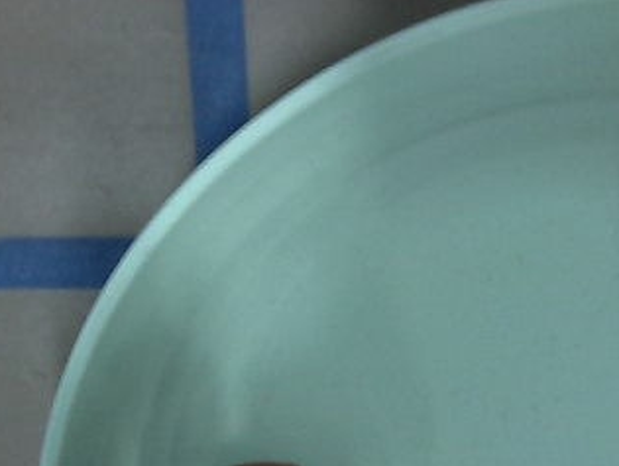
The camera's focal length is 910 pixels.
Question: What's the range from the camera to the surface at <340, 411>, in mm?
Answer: 170

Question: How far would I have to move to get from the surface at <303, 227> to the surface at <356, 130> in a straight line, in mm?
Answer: 22

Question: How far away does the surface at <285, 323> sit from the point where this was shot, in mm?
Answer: 165

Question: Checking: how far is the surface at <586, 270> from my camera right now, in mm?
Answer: 165

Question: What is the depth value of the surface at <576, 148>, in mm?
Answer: 159

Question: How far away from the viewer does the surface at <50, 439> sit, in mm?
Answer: 145

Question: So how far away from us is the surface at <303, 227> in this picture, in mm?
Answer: 158

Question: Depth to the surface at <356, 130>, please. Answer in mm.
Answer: 145

